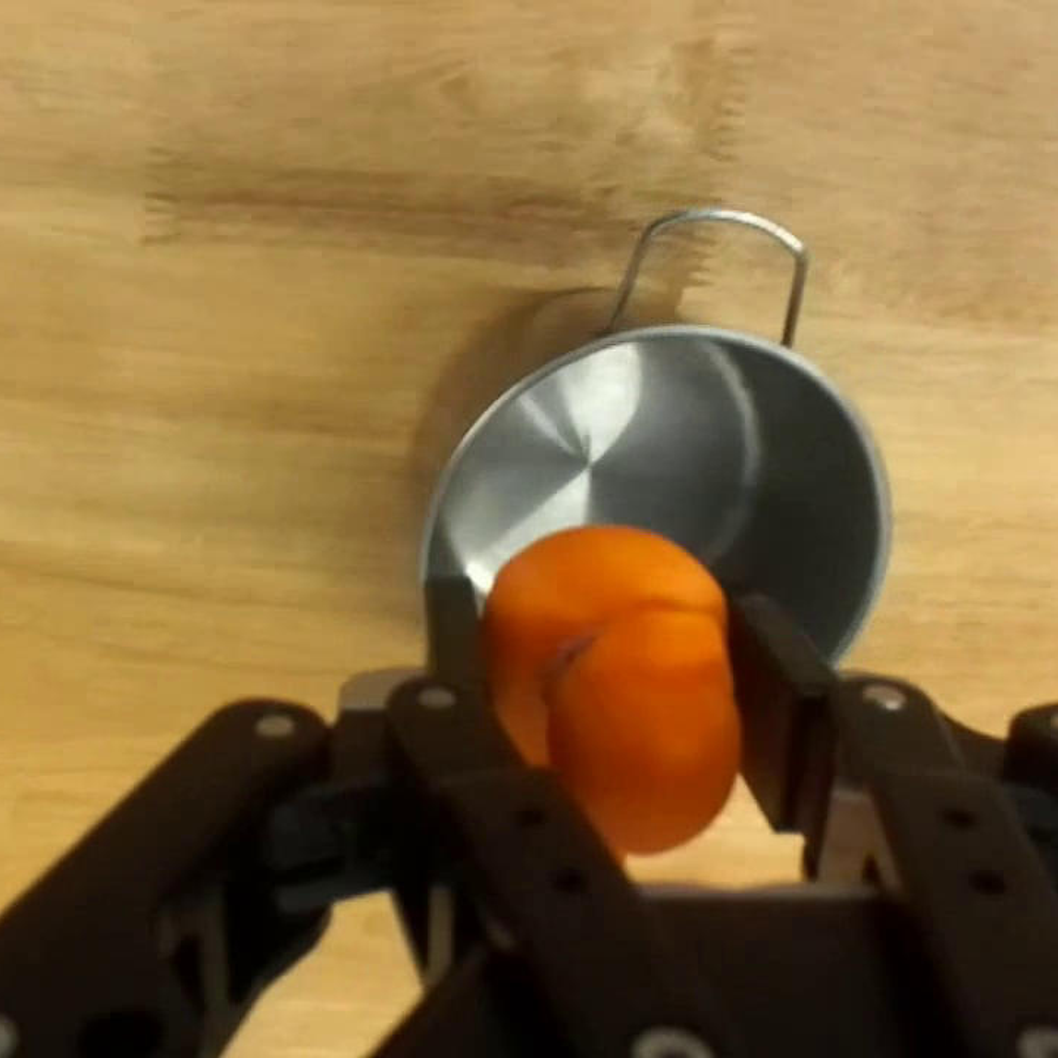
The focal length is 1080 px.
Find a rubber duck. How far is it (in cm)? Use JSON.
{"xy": [629, 698], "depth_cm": 14.2}
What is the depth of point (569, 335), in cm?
26.6
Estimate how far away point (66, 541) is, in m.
0.285
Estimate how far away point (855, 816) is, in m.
0.116
